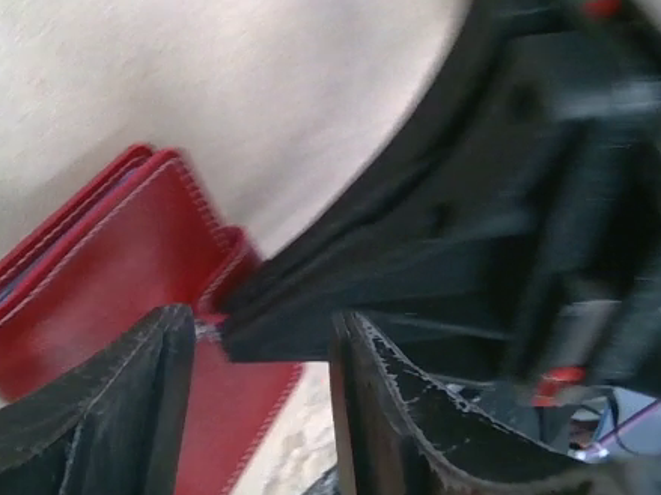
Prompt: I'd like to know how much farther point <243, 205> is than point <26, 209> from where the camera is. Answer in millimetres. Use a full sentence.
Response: Seen from the camera, point <243, 205> lies further off than point <26, 209> by about 58mm.

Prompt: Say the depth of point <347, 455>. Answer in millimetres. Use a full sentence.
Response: The distance from the camera to point <347, 455> is 127mm.

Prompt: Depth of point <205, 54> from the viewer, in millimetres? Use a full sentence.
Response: The distance from the camera to point <205, 54> is 195mm.

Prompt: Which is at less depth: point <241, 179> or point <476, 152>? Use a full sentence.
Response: In the comparison between point <241, 179> and point <476, 152>, the closer to the camera is point <476, 152>.

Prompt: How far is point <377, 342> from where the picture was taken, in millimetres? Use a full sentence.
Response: The camera sees point <377, 342> at a depth of 119mm.

